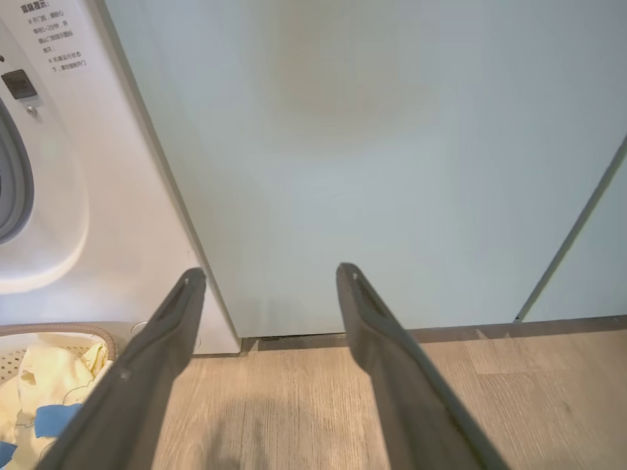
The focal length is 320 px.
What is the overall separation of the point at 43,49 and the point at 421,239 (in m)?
0.385

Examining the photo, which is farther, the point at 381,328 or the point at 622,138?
the point at 622,138

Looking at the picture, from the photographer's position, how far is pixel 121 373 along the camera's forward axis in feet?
0.196

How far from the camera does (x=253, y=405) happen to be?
497 mm

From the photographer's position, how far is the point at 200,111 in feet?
0.820

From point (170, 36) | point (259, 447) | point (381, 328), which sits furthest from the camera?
point (259, 447)

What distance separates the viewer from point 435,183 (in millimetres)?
322

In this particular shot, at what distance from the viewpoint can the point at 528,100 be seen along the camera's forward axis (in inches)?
10.79

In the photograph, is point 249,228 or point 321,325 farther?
point 321,325

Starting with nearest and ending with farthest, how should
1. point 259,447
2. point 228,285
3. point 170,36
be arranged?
1. point 170,36
2. point 228,285
3. point 259,447

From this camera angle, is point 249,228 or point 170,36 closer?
point 170,36

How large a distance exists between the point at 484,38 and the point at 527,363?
52.1cm

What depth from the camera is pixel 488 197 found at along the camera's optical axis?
0.339 m

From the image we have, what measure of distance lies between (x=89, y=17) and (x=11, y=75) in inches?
3.99

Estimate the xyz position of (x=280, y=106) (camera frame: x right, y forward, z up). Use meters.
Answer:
(-0.027, 0.255, 0.103)

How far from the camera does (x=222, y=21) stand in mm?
210

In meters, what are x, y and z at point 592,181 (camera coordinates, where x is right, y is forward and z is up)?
(0.273, 0.338, 0.052)

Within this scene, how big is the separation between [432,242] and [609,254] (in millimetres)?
228

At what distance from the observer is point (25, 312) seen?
427 mm

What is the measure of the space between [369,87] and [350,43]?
0.037m

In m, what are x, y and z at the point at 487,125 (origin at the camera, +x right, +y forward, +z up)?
(0.145, 0.286, 0.092)

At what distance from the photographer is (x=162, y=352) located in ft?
0.224

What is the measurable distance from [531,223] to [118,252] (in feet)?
1.522
